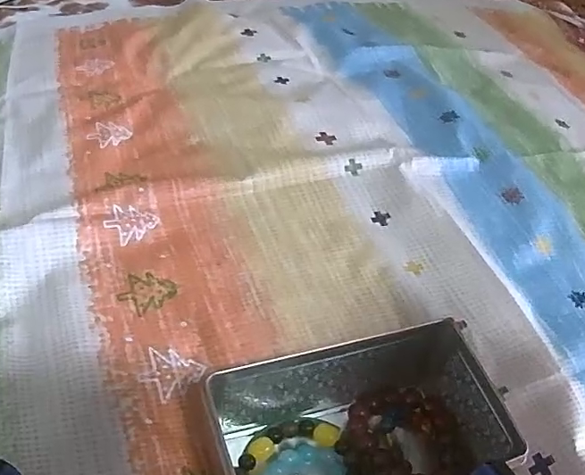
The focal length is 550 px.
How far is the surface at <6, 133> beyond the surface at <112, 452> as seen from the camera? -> 0.208 metres.
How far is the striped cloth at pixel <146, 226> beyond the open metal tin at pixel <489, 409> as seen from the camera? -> 0.153 metres.
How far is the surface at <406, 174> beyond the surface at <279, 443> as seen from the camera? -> 0.180 metres.
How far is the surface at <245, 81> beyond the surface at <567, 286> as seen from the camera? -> 0.155 metres.
